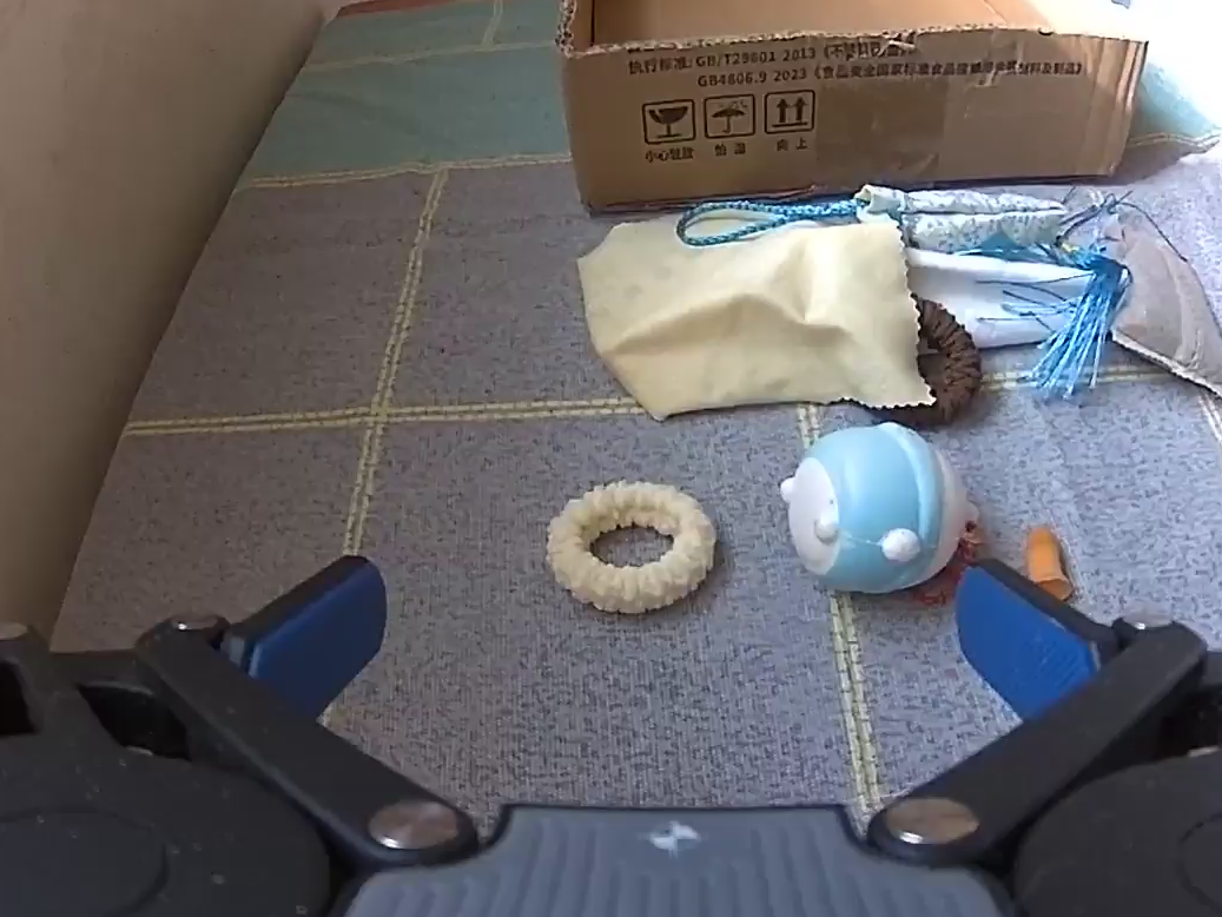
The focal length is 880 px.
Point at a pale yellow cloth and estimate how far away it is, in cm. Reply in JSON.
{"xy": [797, 314], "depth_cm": 27.6}
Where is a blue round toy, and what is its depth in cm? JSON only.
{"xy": [882, 510], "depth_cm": 21.2}
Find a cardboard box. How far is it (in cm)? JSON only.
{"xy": [979, 79], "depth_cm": 32.9}
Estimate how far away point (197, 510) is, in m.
0.27
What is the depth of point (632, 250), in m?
0.34
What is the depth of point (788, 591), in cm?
24.2
